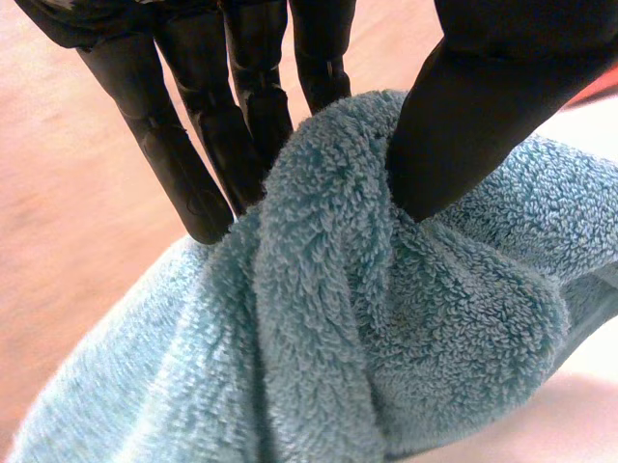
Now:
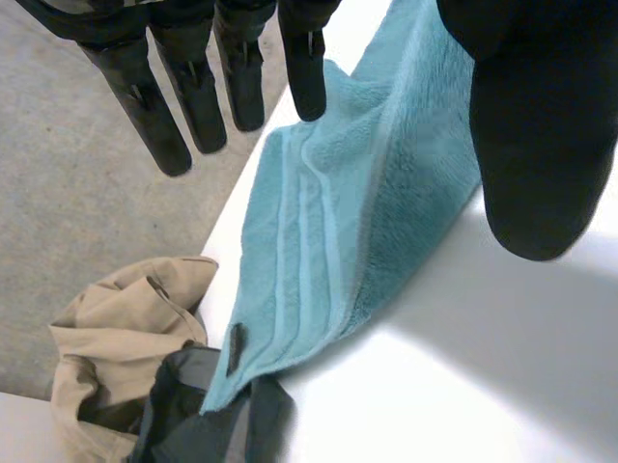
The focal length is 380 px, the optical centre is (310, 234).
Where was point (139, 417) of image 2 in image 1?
out of view
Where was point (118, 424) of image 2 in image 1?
out of view
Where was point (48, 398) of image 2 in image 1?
out of view
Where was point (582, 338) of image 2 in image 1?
out of view
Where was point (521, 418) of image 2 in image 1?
out of view
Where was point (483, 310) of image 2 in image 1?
out of view
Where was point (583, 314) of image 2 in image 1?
out of view
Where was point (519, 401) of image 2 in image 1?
out of view
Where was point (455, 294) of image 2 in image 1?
out of view
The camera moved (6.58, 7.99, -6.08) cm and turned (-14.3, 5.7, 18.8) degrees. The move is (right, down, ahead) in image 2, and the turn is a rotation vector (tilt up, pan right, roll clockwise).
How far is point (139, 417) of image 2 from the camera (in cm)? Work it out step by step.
Same point in image 1: out of view, so can't triangulate
Depth by eye: about 50.5 cm
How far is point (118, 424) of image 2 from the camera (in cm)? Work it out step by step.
Same point in image 1: out of view, so can't triangulate
Depth by eye: about 48.8 cm
